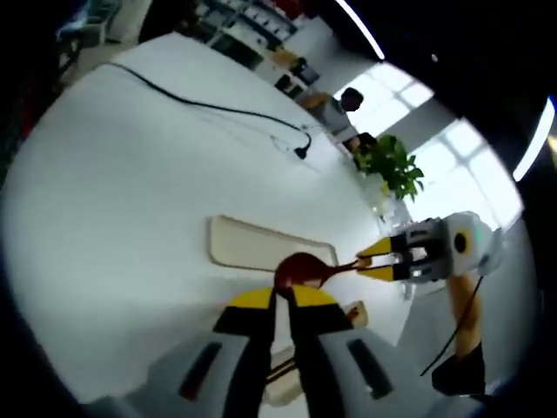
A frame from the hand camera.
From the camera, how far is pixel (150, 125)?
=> 15.9 cm.
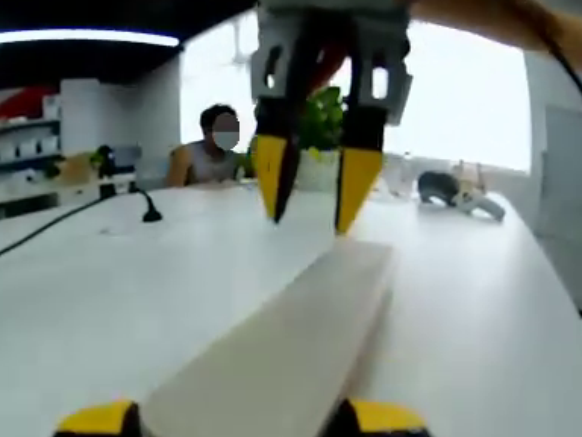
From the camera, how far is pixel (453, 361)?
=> 14.3 cm.
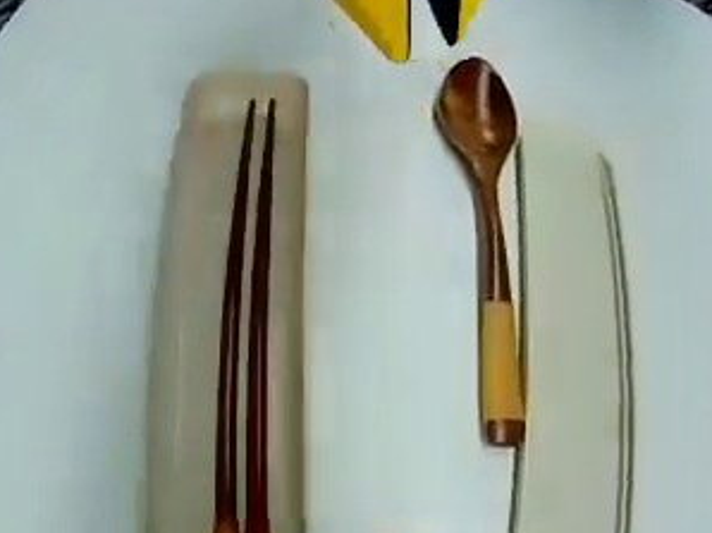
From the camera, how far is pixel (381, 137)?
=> 22.0 cm.
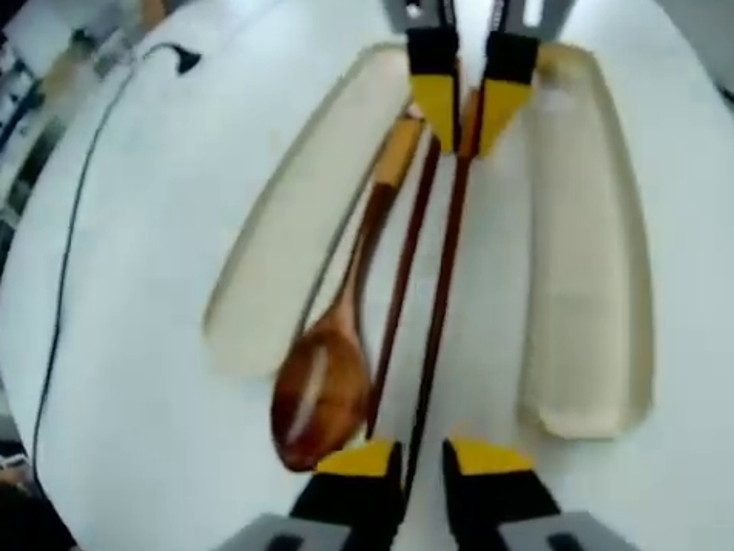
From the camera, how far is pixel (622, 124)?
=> 14.2 cm.
